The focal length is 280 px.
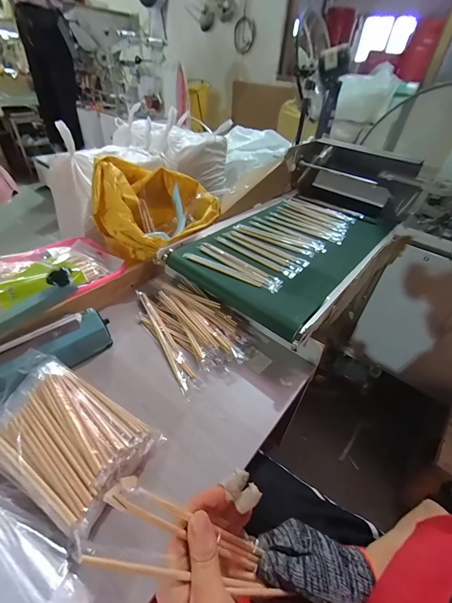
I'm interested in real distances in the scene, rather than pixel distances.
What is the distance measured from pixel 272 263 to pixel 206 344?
0.26m

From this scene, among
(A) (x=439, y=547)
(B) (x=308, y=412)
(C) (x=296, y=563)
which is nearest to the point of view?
(A) (x=439, y=547)

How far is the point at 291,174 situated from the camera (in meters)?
1.04

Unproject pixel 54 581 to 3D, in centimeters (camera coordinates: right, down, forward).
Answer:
(-18.9, 30.8, 30.5)

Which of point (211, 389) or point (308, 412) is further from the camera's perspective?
point (308, 412)

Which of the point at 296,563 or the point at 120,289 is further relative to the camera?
the point at 120,289

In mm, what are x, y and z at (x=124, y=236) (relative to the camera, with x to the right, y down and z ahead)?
(-282, -180, 762)

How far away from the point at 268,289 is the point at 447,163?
2.850ft

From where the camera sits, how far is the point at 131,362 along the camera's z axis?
0.59 metres

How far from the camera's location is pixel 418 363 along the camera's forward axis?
3.097ft

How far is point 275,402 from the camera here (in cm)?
53.4

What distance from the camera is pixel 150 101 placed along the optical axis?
76.02 inches

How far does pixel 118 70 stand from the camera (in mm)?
2084

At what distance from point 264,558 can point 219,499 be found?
82mm

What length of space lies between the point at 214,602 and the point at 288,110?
286.4 cm

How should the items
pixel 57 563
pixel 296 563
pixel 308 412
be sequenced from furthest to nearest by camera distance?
1. pixel 308 412
2. pixel 57 563
3. pixel 296 563

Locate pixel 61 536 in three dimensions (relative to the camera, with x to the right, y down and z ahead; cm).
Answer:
(-20.1, 28.5, 33.7)

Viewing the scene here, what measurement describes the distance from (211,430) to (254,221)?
23.93 inches

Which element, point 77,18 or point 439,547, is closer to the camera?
point 439,547

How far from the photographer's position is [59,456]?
38.8cm

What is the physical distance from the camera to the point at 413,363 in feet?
3.13

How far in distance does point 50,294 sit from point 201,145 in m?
0.93

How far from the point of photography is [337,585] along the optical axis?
0.24 metres
